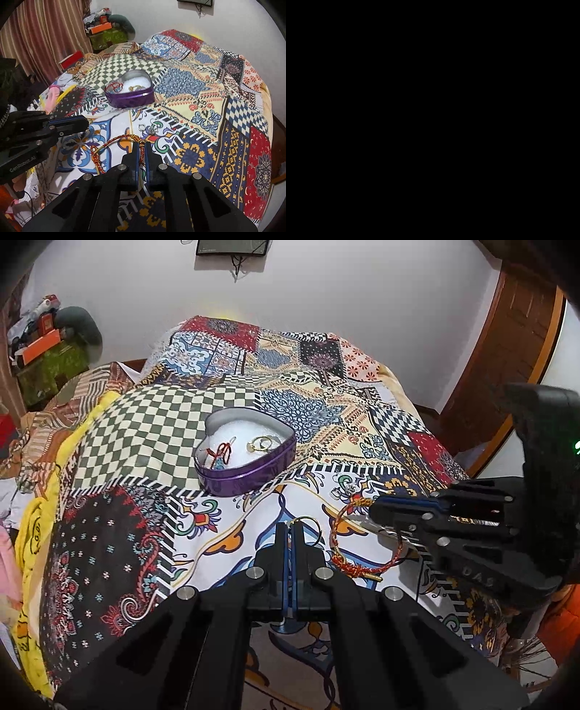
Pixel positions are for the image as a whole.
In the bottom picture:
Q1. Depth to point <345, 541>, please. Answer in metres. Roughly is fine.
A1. 0.16 m.

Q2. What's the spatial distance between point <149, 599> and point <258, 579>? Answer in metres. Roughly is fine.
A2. 0.10 m.

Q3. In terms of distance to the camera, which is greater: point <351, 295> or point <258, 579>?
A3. Point <351, 295>.

